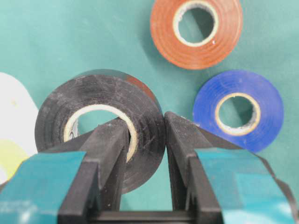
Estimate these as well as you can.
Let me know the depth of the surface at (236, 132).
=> Around 10.1in.
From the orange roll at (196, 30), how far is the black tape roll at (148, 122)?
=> roughly 5.9in
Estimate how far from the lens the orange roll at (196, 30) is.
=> The camera is 10.4in from the orange roll at (196, 30).
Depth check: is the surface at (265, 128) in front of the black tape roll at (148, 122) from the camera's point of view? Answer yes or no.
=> No
